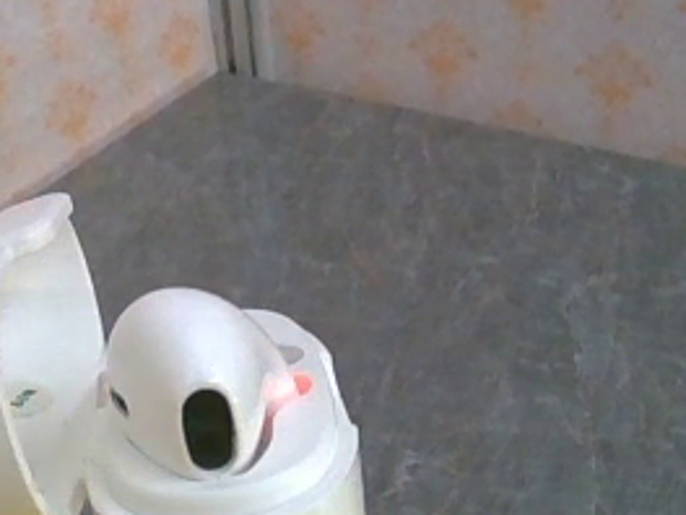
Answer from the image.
distance from camera to the white earbud? Roughly is fine.
Approximately 7 centimeters.
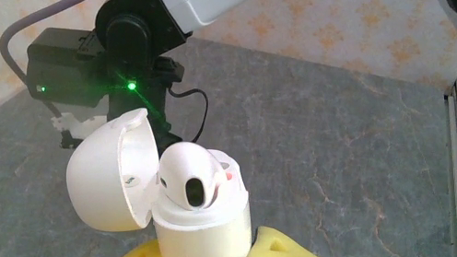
distance from camera to the white earbud? Roughly is fine.
Approximately 7 centimeters.
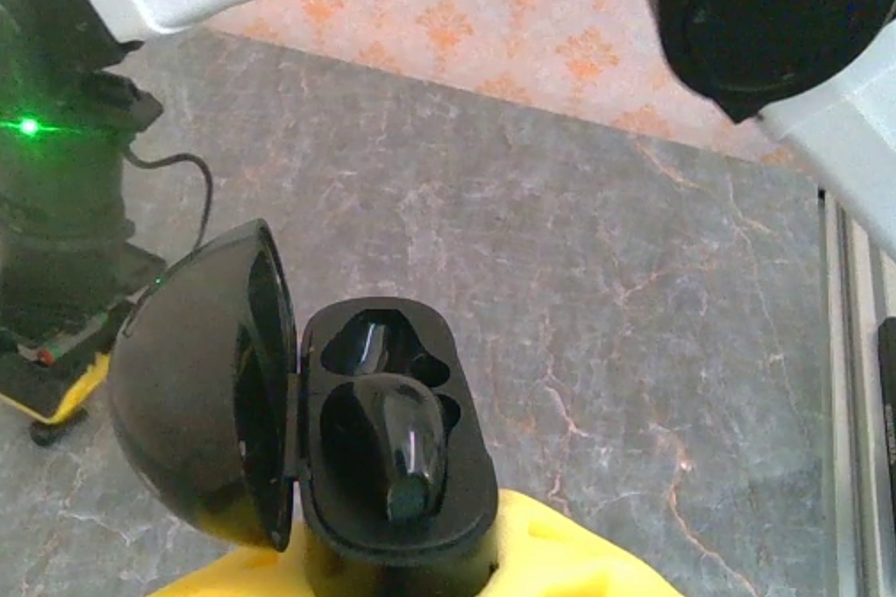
distance from camera to the lid? Roughly is fine.
Approximately 6 centimeters.
